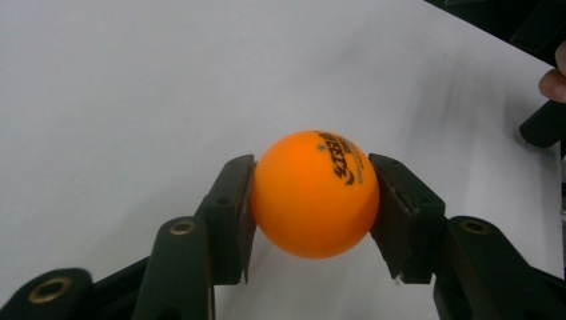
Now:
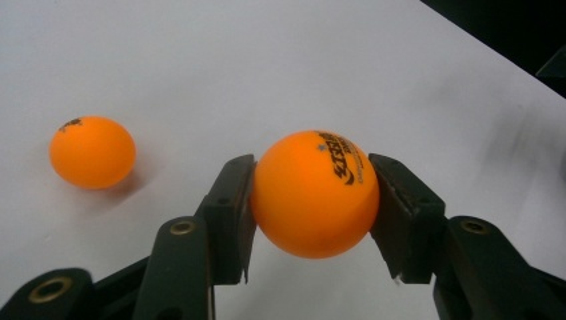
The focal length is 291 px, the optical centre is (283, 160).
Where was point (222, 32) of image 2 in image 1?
out of view
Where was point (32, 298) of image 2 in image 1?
on the gripper
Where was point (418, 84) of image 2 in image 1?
[314, 48]
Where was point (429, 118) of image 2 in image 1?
[330, 90]
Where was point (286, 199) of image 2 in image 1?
moved
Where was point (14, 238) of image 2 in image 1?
out of view
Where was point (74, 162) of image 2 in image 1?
out of view
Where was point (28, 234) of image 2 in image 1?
out of view
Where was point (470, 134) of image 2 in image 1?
[388, 100]
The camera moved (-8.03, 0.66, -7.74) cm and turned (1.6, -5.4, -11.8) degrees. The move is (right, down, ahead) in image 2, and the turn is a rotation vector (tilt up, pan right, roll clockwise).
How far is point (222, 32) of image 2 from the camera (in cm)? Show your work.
Same point in image 1: out of view, so can't triangulate
Depth ≈ 27.3 cm
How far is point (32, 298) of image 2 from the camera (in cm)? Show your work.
Same point in image 1: it moves with the camera, so can't triangulate
Depth ≈ 5.0 cm
